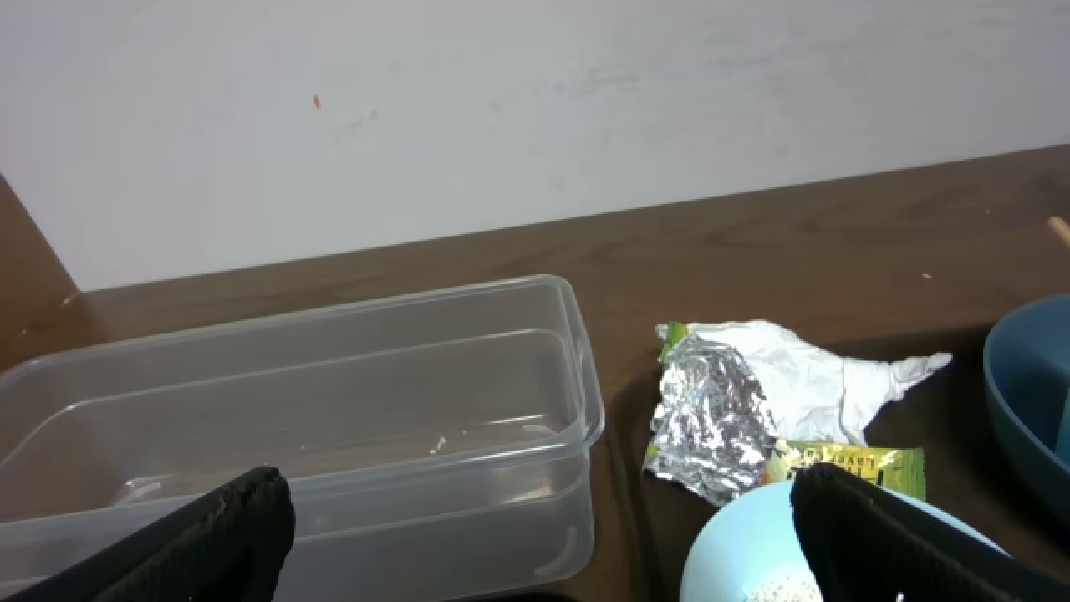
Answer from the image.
From the image, the width of the wrapper near (x=736, y=420) is estimated at 6.2 centimetres.
The bowl near (x=786, y=552) is at a depth of 22.6 centimetres.
For the tub near (x=303, y=420) versus the wrapper near (x=736, y=420), closer to the camera is the wrapper.
